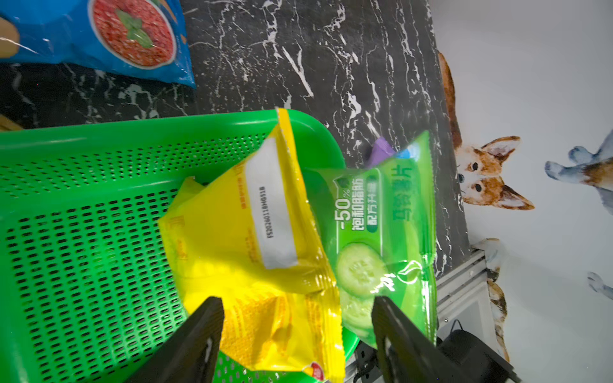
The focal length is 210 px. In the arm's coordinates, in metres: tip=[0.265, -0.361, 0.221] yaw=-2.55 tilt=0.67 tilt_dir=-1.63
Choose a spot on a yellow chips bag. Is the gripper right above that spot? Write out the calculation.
Yellow chips bag: at (245, 254)
Going straight down, the gripper lands at: (279, 286)
Error right in the image ≈ -0.016 m
Error up in the image ≈ 0.016 m
Image right, in the arm's axes = (cos(yaw), sin(yaw)) = (cos(-2.55), sin(-2.55)) = (-0.830, -0.558)
Image up, in the arm's axes = (-sin(yaw), cos(yaw)) = (0.558, -0.830)
Move = error right * image right + error up * image up = -0.016 * (-0.830, -0.558) + 0.016 * (0.558, -0.830) = (0.022, -0.004) m
Goal = tip + move = (0.265, -0.361) + (0.022, -0.004) = (0.287, -0.365) m
Distance to move = sqrt(0.022^2 + (-0.004)^2) = 0.022 m
Lined up (within 0.02 m)? 0.022 >= 0.02, so no
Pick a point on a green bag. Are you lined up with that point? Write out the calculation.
Green bag: at (373, 208)
Going straight down, the gripper lands at: (279, 286)
Error right in the image ≈ 0.075 m
Error up in the image ≈ 0.039 m
Image right, in the arm's axes = (cos(yaw), sin(yaw)) = (cos(-2.55), sin(-2.55)) = (-0.830, -0.558)
Image up, in the arm's axes = (-sin(yaw), cos(yaw)) = (0.558, -0.830)
Move = error right * image right + error up * image up = 0.075 * (-0.830, -0.558) + 0.039 * (0.558, -0.830) = (-0.040, -0.074) m
Goal = tip + move = (0.265, -0.361) + (-0.040, -0.074) = (0.225, -0.435) m
Distance to move = sqrt((-0.040)^2 + (-0.074)^2) = 0.084 m
Lined up (within 0.02 m)? 0.084 >= 0.02, so no
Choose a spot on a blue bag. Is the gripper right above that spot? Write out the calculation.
Blue bag: at (116, 36)
Going straight down, the gripper lands at: (279, 286)
Error right in the image ≈ -0.112 m
Error up in the image ≈ 0.188 m
Image right, in the arm's axes = (cos(yaw), sin(yaw)) = (cos(-2.55), sin(-2.55)) = (-0.830, -0.558)
Image up, in the arm's axes = (-sin(yaw), cos(yaw)) = (0.558, -0.830)
Move = error right * image right + error up * image up = -0.112 * (-0.830, -0.558) + 0.188 * (0.558, -0.830) = (0.198, -0.094) m
Goal = tip + move = (0.265, -0.361) + (0.198, -0.094) = (0.463, -0.455) m
Distance to move = sqrt(0.198^2 + (-0.094)^2) = 0.219 m
Lined up (within 0.02 m)? 0.219 >= 0.02, so no
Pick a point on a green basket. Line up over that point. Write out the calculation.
Green basket: at (92, 309)
Going straight down, the gripper lands at: (279, 286)
Error right in the image ≈ -0.138 m
Error up in the image ≈ -0.059 m
Image right, in the arm's axes = (cos(yaw), sin(yaw)) = (cos(-2.55), sin(-2.55)) = (-0.830, -0.558)
Image up, in the arm's axes = (-sin(yaw), cos(yaw)) = (0.558, -0.830)
Move = error right * image right + error up * image up = -0.138 * (-0.830, -0.558) + (-0.059) * (0.558, -0.830) = (0.082, 0.126) m
Goal = tip + move = (0.265, -0.361) + (0.082, 0.126) = (0.347, -0.235) m
Distance to move = sqrt(0.082^2 + 0.126^2) = 0.150 m
Lined up to begin with (within 0.02 m)? 0.150 >= 0.02, so no
